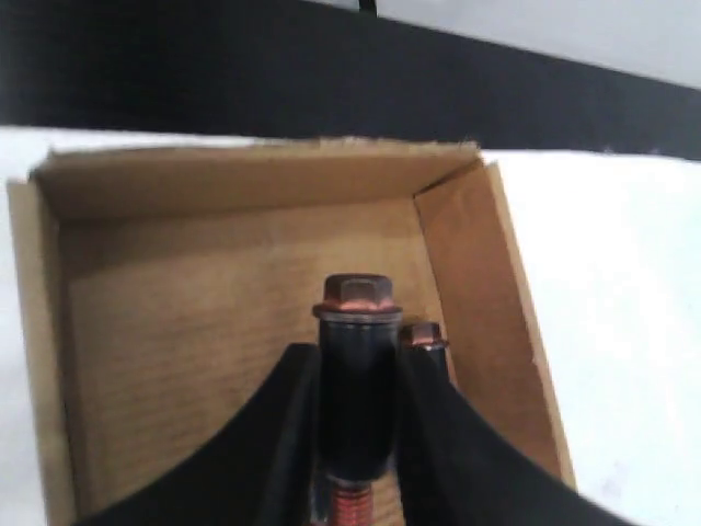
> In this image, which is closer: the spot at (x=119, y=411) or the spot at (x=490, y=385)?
The spot at (x=119, y=411).
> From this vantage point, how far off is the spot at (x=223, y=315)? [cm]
Approximately 17.7cm.
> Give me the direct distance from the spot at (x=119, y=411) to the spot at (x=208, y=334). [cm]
Approximately 3.3cm.
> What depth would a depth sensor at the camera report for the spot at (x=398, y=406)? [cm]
Approximately 10.9cm.
